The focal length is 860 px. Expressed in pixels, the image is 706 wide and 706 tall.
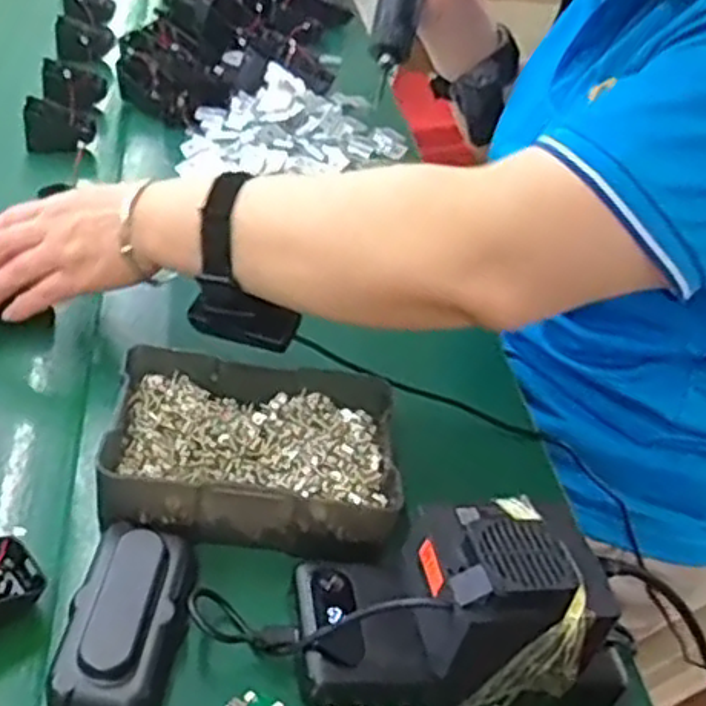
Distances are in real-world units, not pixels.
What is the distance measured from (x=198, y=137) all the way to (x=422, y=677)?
2.006 ft

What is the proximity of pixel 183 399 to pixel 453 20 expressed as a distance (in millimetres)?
429

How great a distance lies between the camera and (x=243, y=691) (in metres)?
0.38

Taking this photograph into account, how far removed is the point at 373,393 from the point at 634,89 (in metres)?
0.21

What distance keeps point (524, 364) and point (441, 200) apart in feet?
0.71

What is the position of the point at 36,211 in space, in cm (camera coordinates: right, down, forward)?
(-20.6, -9.0, 54.9)

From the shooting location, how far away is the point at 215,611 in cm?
41.3

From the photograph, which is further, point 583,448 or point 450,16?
point 450,16

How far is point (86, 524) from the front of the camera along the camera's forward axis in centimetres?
44.3

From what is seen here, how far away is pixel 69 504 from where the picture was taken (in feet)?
1.49

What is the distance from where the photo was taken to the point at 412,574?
0.41 metres

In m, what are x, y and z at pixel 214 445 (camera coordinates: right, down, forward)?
(-0.083, 0.056, 0.495)

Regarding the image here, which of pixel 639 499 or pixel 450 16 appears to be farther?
pixel 450 16

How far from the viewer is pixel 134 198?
540 millimetres

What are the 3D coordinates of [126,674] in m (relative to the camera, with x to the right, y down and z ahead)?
(-0.099, 0.141, 0.353)

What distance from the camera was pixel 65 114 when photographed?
82.6 centimetres

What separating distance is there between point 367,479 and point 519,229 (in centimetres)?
15.3

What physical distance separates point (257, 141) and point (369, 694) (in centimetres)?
58.1

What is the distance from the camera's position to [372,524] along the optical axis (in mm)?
448

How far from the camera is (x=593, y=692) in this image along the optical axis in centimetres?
40.9
